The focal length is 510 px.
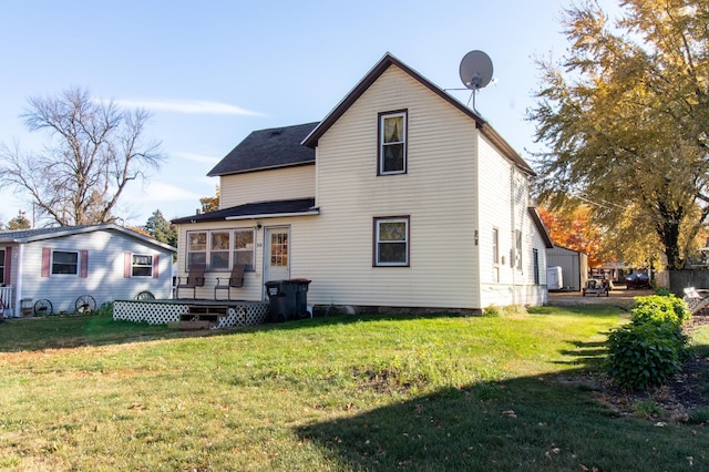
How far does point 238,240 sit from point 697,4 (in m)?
18.3

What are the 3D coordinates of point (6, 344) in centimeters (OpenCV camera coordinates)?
(-779, 242, 1133)

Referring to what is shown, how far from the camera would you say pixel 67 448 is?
14.4 feet

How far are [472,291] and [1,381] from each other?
10249 mm

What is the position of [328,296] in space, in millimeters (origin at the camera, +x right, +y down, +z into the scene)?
(-773, 1792, 15031)

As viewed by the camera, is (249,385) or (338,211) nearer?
(249,385)

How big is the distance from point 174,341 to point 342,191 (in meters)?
6.67

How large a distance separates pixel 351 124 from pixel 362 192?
2.12 metres

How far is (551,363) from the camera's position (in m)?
8.04

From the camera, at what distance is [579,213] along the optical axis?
3250 centimetres

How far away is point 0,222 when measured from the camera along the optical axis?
5834 centimetres

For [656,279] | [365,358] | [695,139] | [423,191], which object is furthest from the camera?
[656,279]

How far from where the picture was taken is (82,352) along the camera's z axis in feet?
31.5

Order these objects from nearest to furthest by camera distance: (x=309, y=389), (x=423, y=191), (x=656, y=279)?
(x=309, y=389) → (x=423, y=191) → (x=656, y=279)

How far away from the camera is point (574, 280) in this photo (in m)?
38.7

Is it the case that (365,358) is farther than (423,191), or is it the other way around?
(423,191)

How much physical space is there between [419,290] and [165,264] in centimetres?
1627

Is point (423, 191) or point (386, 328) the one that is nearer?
point (386, 328)

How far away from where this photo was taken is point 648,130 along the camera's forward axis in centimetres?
2145

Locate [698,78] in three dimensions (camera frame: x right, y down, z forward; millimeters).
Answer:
(12957, -5946, 19078)

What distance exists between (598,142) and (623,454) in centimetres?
2134

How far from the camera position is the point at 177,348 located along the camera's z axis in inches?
380

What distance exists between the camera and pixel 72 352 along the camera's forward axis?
9664 millimetres
